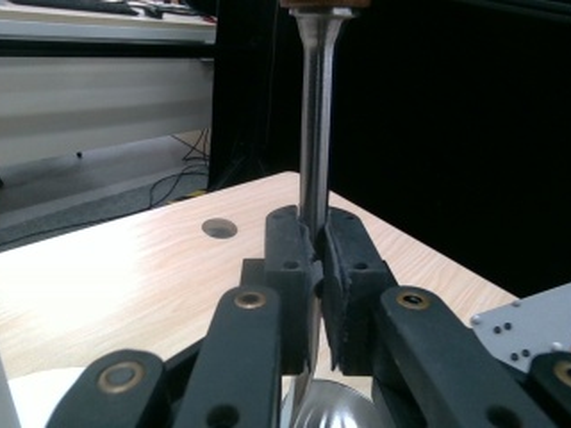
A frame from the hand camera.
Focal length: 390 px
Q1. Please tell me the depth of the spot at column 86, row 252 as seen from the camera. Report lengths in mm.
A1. 439

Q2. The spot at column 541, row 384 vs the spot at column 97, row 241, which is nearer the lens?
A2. spot at column 541, row 384

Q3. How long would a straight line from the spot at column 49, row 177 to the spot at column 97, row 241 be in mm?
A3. 1459

